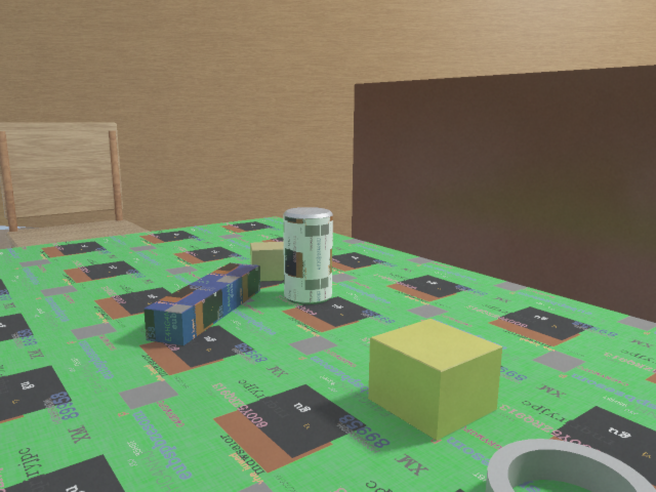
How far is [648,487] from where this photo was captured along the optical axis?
1.098ft

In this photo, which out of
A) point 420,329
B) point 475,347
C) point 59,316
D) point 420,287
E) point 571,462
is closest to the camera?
point 571,462

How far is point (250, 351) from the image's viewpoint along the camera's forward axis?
1.903ft

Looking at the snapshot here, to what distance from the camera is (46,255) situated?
962 millimetres

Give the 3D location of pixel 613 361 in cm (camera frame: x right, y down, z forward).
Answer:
(29.7, 12.0, 56.4)

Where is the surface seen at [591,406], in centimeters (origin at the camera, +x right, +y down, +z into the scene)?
(23.1, 14.1, 47.5)

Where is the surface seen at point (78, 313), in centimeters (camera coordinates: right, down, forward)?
(-31.6, 8.5, 68.6)

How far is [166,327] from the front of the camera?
59.1cm

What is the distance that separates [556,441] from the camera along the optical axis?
382 millimetres

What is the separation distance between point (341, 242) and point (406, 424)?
0.66 m

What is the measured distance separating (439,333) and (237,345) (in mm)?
230

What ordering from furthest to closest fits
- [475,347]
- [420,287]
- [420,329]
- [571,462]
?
[420,287], [420,329], [475,347], [571,462]

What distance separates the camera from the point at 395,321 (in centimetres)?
66.8

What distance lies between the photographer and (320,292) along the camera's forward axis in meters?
0.72

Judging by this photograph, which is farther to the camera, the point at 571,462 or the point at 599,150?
the point at 599,150

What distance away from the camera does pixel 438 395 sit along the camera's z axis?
0.41 m

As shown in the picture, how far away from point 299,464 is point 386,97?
1107 millimetres

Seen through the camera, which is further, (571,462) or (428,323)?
(428,323)

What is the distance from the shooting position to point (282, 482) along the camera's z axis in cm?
37.3

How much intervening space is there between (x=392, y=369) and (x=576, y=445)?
5.73 inches

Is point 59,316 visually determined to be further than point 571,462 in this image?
Yes

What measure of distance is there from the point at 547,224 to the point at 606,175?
0.472ft

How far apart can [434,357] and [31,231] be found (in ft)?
6.46
